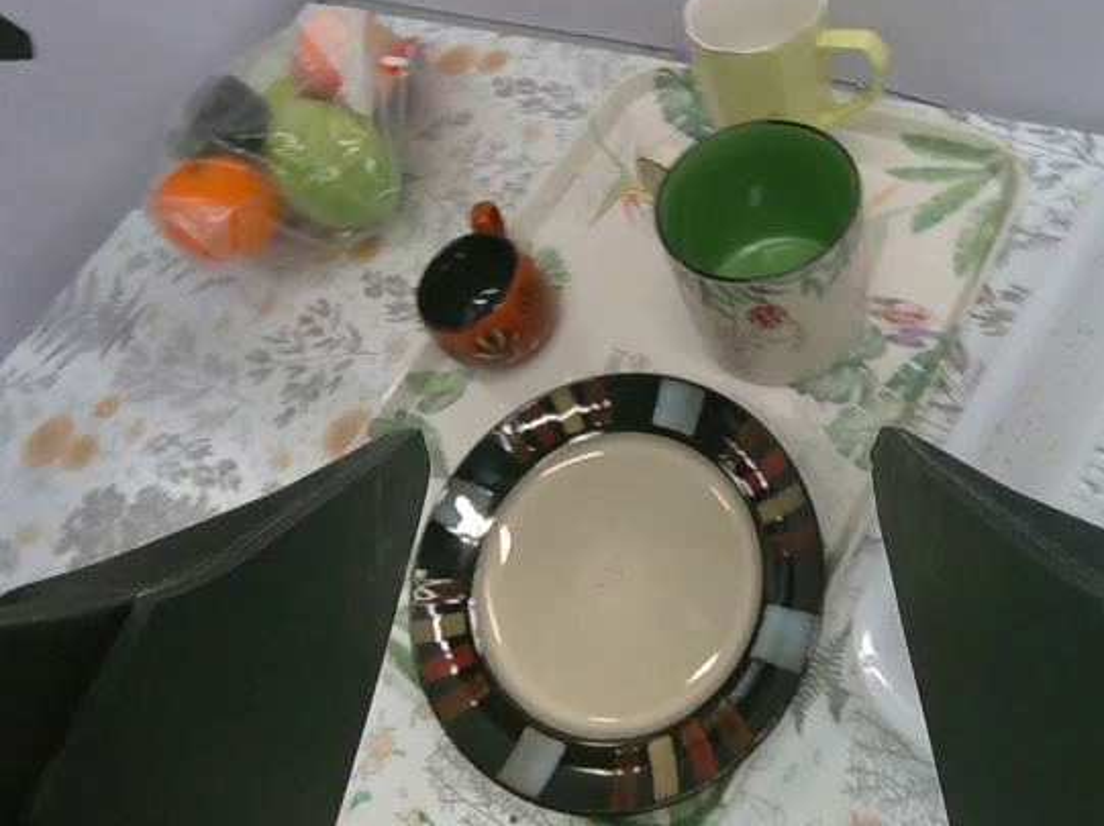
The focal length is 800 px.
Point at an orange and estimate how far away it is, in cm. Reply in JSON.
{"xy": [215, 204], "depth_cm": 54.3}
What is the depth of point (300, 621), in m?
0.10
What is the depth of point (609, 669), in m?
0.40
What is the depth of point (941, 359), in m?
0.45
